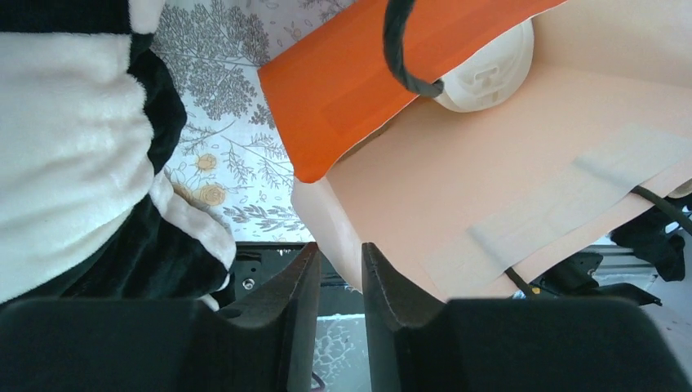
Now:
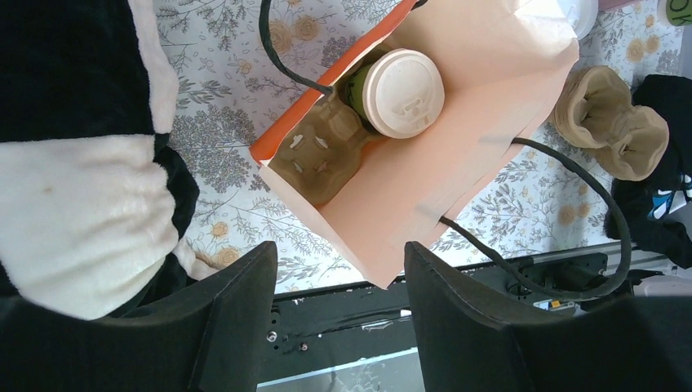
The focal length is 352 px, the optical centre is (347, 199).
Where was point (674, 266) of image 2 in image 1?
[655, 275]
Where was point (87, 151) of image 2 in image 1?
[17, 56]
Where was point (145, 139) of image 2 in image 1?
[116, 41]
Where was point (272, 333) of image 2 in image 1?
[250, 281]
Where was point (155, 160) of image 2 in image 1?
[130, 71]
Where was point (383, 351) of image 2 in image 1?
[359, 310]
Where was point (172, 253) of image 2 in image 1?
[145, 196]
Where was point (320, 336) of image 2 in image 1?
hidden
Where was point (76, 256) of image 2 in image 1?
[0, 212]
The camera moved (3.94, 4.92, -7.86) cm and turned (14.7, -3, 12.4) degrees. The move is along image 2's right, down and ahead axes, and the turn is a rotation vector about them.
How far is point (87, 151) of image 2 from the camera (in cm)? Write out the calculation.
Same point in image 1: (17, 56)
Lens distortion: small
Without the rotation = (17, 56) rotated by (-14.7, 3, -12.4) degrees = (51, 221)
Shift in y = 221 - 151 = 70 px
Pixels from centre = 221 - 199 = 22 px
Depth = (focal length * move down - pixels from centre * move ahead) / shift = (352 * 4.92 - 22 * (-7.86)) / 70 = (1731.84 - (-172.92)) / 70 = 1904.76 / 70 = 27.2 cm
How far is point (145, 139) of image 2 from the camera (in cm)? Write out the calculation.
Same point in image 1: (116, 41)
Lens distortion: small
Without the rotation = (116, 41) rotated by (-14.7, 3, -12.4) degrees = (137, 188)
Shift in y = 188 - 139 = 49 px
Pixels from centre = 188 - 199 = -11 px
Depth = (focal length * move down - pixels from centre * move ahead) / shift = (352 * 4.92 - (-11) * (-7.86)) / 49 = (1731.84 - 86.46) / 49 = 1645.38 / 49 = 33.6 cm
